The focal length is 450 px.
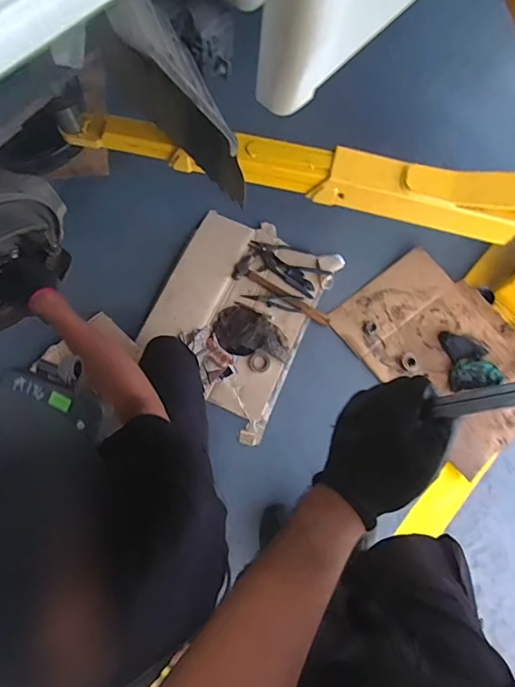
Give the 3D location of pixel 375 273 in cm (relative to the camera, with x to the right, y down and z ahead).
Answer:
(38.7, -23.2, 148.3)

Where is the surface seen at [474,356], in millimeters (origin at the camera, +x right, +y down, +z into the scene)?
(680, 40, 1413)

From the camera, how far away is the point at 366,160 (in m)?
1.076

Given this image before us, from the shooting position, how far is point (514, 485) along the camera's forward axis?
1358 mm

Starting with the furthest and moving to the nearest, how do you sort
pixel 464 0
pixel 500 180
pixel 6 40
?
1. pixel 464 0
2. pixel 500 180
3. pixel 6 40

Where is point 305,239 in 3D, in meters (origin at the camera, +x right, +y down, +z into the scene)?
(0.159, -0.349, 1.506)

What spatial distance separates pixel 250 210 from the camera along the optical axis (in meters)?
1.499

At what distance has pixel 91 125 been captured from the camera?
3.968 feet

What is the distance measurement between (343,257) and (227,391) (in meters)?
0.584

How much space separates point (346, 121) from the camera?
1941 millimetres

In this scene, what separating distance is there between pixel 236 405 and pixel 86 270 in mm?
790

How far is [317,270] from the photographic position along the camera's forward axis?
1.470m

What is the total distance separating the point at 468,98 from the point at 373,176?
0.846 metres

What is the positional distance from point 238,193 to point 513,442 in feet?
3.561

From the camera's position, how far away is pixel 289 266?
1.476 m

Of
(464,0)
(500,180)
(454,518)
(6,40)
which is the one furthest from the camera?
(464,0)

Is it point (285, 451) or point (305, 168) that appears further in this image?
point (285, 451)

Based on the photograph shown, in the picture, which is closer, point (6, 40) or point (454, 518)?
point (6, 40)

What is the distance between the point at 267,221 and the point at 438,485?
3.226ft

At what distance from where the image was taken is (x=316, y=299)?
1451mm

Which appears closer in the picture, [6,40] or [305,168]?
[6,40]

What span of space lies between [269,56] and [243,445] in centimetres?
96.5

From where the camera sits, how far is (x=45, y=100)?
1.051 metres
